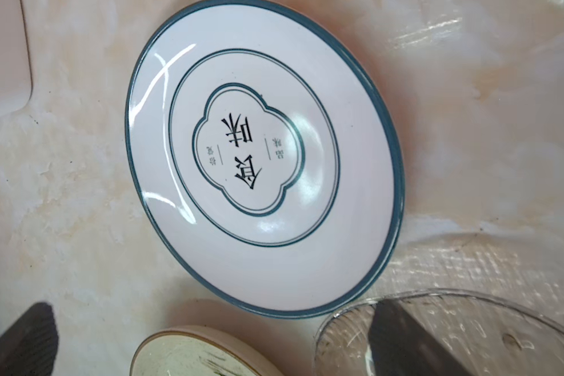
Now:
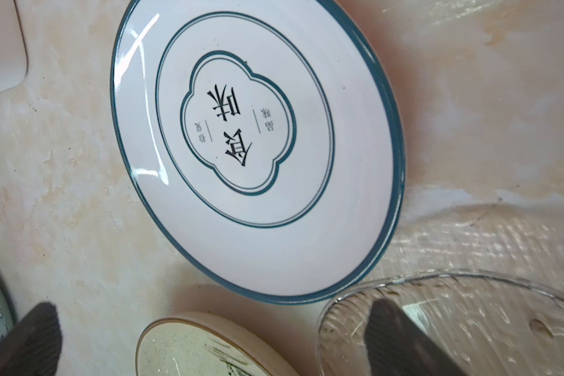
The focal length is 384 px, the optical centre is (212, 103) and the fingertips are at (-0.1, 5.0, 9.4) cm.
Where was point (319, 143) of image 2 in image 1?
[325, 172]
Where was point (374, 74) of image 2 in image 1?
[380, 115]
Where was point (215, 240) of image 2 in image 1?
[219, 256]
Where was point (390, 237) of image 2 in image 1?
[388, 258]
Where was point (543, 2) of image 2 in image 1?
[522, 69]
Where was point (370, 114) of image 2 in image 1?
[373, 149]
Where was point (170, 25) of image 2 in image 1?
[190, 56]
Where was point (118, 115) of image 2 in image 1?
[131, 136]
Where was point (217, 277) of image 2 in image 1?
[218, 291]
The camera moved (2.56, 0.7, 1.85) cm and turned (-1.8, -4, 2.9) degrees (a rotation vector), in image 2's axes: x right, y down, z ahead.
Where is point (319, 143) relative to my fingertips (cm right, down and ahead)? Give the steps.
Same point in image 1: (325, 172)
Lens distortion: small
Corrected for the turn = (325, 172) rotated by (1.8, 4, -2.9) degrees = (357, 155)
Shift in x = 357 − 319 = 38 px
Pixels from centre = 357 − 212 = 145 px
Depth = (focal length × move right − pixels from centre × move ahead) ÷ shift = (384 × 2.56 − 145 × 1.85) ÷ 38 = (983.04 − 268.25) ÷ 38 = 714.79 ÷ 38 = 18.8 cm
Right of the camera ≈ 5.2 cm
Down from the camera ≈ 1.8 cm
From the fingertips = (right, down, depth) − fingertips = (5.2, 1.8, 18.8) − (-0.1, 5.0, 9.4) = (5.3, -3.2, 9.4) cm
Between the fingers? no
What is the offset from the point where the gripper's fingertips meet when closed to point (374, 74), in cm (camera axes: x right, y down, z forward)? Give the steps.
Same point in image 1: (380, 115)
Lens distortion: small
Corrected for the turn = (380, 115) rotated by (1.8, 4, -2.9) degrees = (413, 94)
Shift in x = 413 − 374 = 39 px
Pixels from centre = 413 − 212 = 201 px
Depth = (focal length × move right − pixels from centre × move ahead) ÷ shift = (384 × 2.56 − 201 × 1.85) ÷ 39 = (983.04 − 371.85) ÷ 39 = 611.19 ÷ 39 = 15.7 cm
Right of the camera = (x − centre x) × depth ÷ focal length = (374 − 212) × 15.7 ÷ 384 = 6.6 cm
Down from the camera = (y − centre y) × depth ÷ focal length = (74 − 103) × 15.7 ÷ 384 = -1.2 cm
From the fingertips = (right, down, depth) − fingertips = (6.6, -1.2, 15.7) − (-0.1, 5.0, 9.4) = (6.7, -6.2, 6.3) cm
Between the fingers? no
